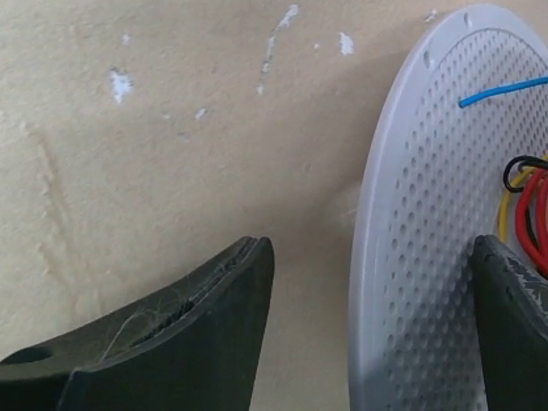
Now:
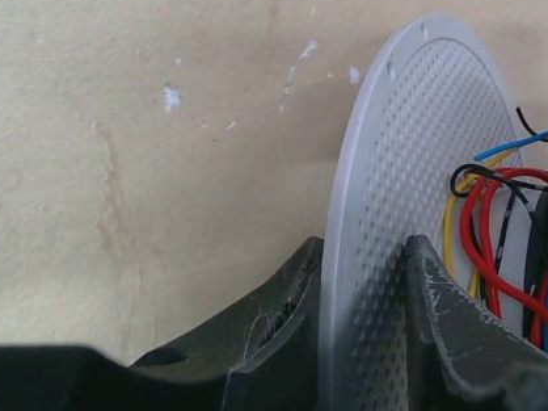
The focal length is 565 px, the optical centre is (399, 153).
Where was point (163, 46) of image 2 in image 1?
[104, 20]
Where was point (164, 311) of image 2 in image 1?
hidden
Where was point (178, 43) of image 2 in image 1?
[125, 16]
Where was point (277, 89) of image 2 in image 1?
[253, 67]
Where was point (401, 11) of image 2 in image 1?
out of view
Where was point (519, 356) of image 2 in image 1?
on the gripper
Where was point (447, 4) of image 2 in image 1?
out of view
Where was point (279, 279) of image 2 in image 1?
on the gripper
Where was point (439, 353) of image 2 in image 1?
on the gripper
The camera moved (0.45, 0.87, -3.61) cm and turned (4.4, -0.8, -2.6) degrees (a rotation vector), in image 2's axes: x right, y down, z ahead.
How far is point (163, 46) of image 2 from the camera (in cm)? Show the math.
Match in image 1: (104, 20)
Lens distortion: small
Without the rotation = (104, 20) rotated by (-4.4, 0.8, 2.6) degrees = (124, 53)
Shift in x = 124 - 163 = -39 px
Pixels from centre = 124 - 399 = -275 px
Depth = (focal length * move right - pixels from centre * move ahead) / shift = (565 * 0.45 - (-275) * (-3.61)) / (-39) = (254.25 - 992.75) / (-39) = -738.5 / (-39) = 18.9 cm
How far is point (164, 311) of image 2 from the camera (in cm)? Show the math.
Match in image 1: hidden, so can't triangulate
Depth ~ 19.6 cm
